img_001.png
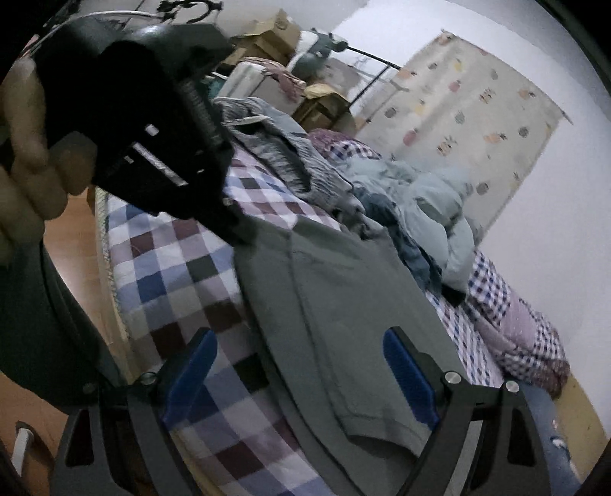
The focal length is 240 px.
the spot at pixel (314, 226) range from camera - 9 in.
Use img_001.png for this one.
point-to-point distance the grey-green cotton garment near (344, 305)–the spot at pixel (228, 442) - 6 in.
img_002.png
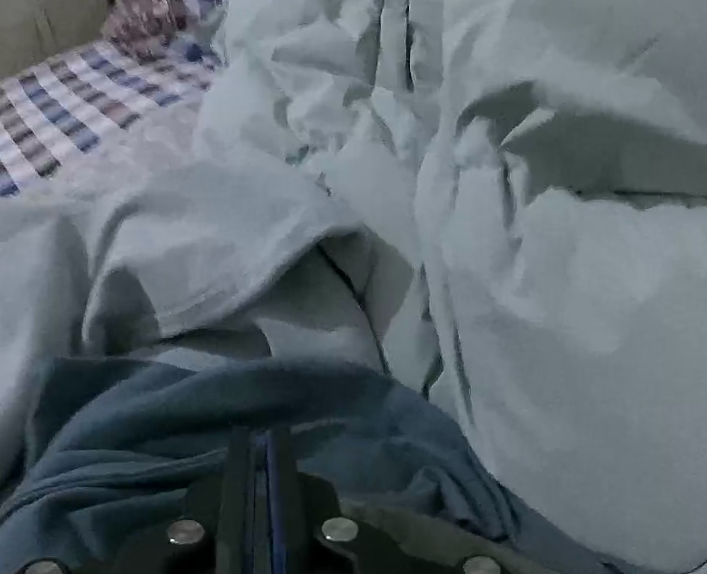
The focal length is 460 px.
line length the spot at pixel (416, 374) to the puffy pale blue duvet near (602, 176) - 5 in.
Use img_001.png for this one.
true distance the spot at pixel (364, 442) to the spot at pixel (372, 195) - 19 in.
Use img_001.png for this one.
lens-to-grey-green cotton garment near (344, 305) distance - 8 in.
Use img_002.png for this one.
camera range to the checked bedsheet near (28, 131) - 16 in.
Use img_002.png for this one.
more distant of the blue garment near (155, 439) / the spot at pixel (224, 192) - The spot at pixel (224, 192).
